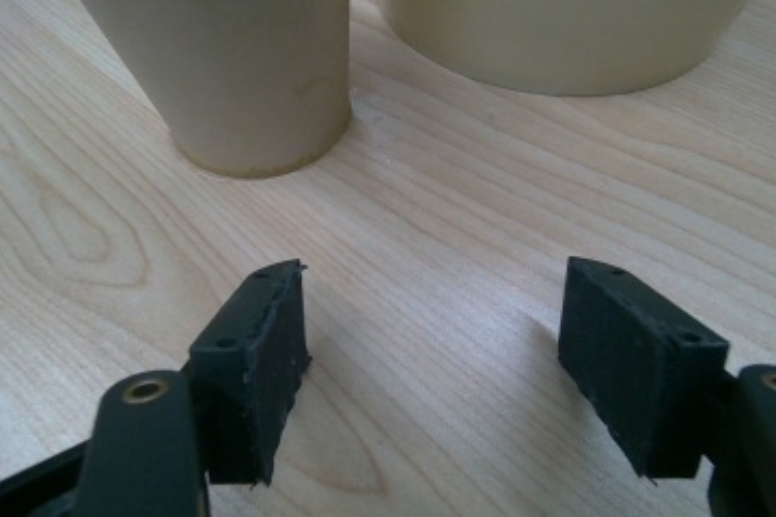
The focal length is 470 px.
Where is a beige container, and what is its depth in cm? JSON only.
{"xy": [561, 48], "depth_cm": 13.8}
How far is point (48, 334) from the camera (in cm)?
10.9
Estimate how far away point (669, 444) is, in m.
0.07
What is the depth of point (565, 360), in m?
0.10
